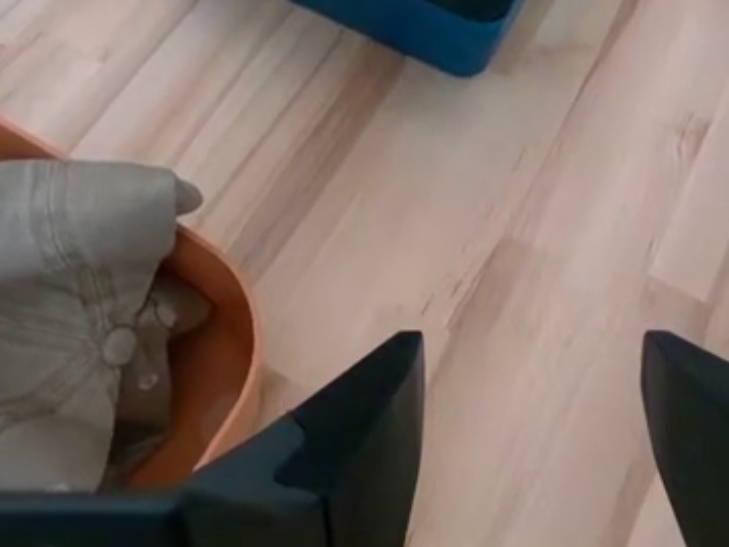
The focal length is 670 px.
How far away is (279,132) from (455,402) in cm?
20.2

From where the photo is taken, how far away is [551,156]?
1.393ft

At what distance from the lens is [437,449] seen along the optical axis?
36.8cm

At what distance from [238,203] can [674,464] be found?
1.166 feet

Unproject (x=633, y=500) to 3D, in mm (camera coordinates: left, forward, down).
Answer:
(-151, 356, 128)

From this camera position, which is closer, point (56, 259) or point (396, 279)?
point (56, 259)

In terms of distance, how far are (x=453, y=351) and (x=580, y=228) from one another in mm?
115

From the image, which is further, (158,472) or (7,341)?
(158,472)

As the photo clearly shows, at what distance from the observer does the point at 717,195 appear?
0.414 meters

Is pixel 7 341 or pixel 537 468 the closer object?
pixel 7 341

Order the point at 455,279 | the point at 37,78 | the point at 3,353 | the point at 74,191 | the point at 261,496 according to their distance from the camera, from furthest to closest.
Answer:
the point at 37,78, the point at 455,279, the point at 3,353, the point at 74,191, the point at 261,496

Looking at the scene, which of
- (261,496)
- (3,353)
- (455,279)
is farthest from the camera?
(455,279)

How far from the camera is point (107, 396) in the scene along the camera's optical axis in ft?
0.977

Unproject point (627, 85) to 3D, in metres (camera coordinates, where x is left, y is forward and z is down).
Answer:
(-0.186, 0.443, -0.134)

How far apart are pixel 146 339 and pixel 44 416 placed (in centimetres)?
5.3

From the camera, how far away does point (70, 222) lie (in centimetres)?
24.0

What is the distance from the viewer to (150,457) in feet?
1.150

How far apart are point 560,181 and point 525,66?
0.091 meters

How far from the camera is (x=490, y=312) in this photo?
0.392 meters

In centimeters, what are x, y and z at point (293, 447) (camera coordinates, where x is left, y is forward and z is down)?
(0.7, 7.0, 1.8)

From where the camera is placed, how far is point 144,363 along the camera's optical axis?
31.5cm

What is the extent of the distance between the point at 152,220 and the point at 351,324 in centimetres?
16.6

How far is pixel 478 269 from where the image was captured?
400 mm
